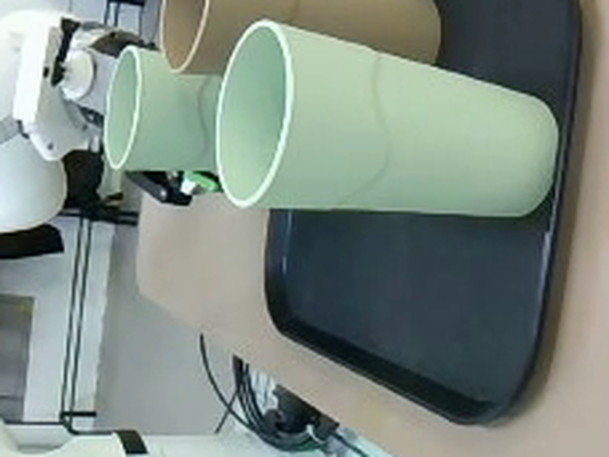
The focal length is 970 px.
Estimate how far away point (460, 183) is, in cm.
45.6
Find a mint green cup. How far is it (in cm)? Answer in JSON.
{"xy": [329, 124], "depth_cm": 40.9}
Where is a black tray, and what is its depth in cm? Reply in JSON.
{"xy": [431, 306], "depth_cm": 57.7}
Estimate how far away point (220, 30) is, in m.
0.516
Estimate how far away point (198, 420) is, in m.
3.305
